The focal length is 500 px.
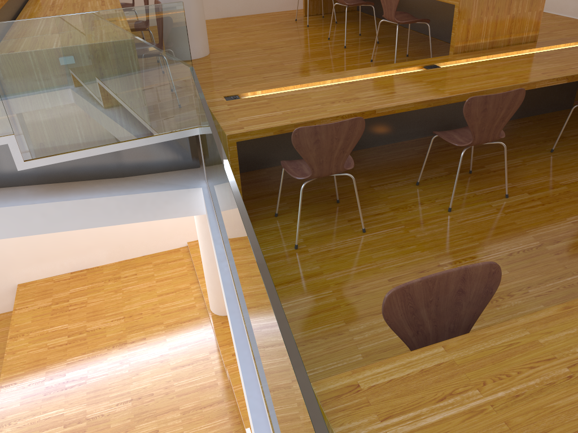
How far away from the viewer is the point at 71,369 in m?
5.99

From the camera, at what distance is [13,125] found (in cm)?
287

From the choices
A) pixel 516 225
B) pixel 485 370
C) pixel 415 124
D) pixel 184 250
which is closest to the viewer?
pixel 485 370

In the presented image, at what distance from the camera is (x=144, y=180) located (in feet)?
11.5

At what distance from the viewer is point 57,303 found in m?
7.04

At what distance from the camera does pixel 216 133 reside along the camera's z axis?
2.17 metres

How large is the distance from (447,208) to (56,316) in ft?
18.9

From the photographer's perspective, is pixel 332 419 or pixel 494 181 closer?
pixel 332 419

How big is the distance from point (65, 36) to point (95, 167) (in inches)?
36.5

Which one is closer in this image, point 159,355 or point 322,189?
point 322,189

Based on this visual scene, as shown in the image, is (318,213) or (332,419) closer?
(332,419)

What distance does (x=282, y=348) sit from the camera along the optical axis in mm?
1166

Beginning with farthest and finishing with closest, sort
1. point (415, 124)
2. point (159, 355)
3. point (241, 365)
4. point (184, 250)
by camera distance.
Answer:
point (184, 250) → point (159, 355) → point (415, 124) → point (241, 365)

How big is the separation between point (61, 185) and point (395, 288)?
8.86ft

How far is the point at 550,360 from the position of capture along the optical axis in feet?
4.10

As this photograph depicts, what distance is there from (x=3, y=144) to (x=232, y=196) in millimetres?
1883

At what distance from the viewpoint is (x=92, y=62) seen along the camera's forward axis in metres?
2.87

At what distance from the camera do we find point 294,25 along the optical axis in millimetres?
5942

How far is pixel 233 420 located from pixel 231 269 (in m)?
3.33

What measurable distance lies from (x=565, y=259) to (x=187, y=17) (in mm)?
3738

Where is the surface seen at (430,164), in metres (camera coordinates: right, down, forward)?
(0.99, -0.36, 3.51)

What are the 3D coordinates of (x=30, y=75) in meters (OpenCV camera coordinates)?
(-1.44, -0.78, 2.78)

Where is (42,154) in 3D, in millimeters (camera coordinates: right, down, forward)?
(-1480, -374, 3001)
